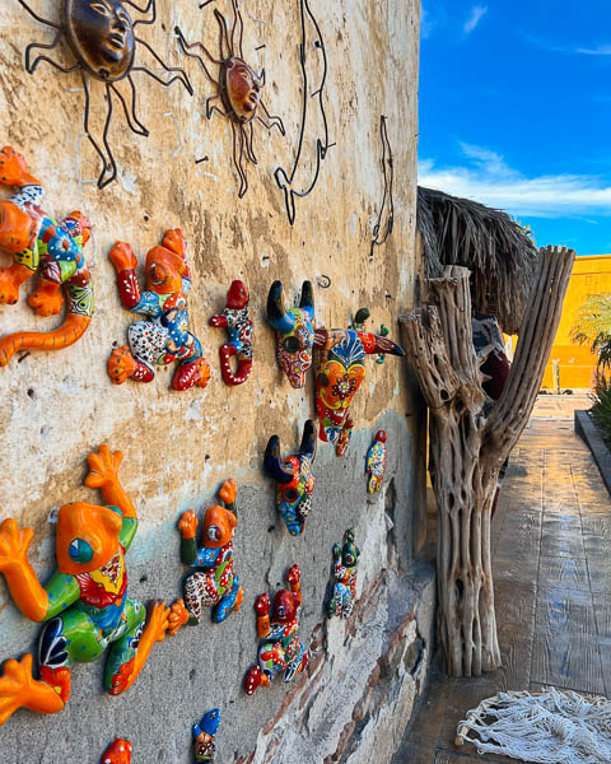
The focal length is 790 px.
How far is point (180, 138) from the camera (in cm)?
158.3
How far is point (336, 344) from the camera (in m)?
2.086
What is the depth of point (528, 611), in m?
3.485
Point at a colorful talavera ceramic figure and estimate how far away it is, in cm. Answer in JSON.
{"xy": [159, 316], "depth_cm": 149.0}
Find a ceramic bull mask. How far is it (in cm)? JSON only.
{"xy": [343, 377], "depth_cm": 209.5}
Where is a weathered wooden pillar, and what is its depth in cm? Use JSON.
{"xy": [476, 442], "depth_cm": 308.4}
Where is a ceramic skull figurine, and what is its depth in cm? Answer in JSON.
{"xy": [293, 478], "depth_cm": 189.0}
